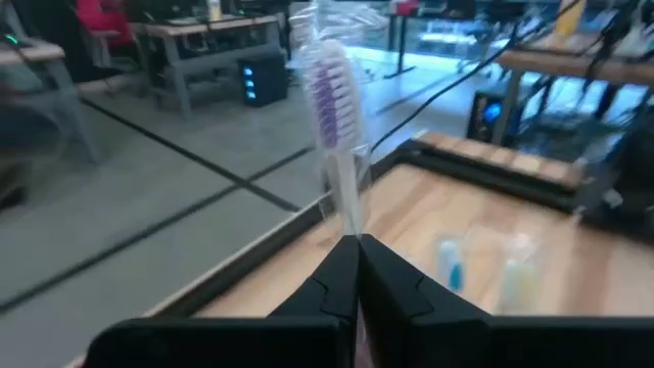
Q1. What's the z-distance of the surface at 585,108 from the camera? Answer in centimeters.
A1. That's 262.4 cm.

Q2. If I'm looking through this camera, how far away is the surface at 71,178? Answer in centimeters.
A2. About 231.6 cm.

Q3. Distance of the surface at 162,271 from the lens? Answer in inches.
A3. Somewhere near 61.2 in.

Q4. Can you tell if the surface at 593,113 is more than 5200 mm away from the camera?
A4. no

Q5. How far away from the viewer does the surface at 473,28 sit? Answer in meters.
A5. It's roughly 3.664 m from the lens.

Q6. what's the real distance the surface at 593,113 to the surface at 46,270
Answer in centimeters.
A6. That's roughly 368.1 cm.

